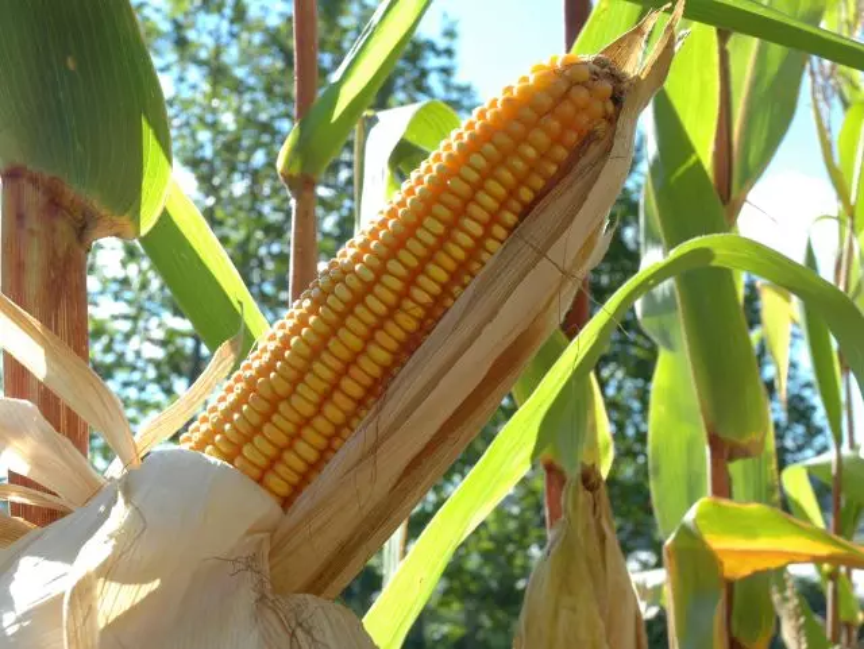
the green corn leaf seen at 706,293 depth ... 4.4 feet
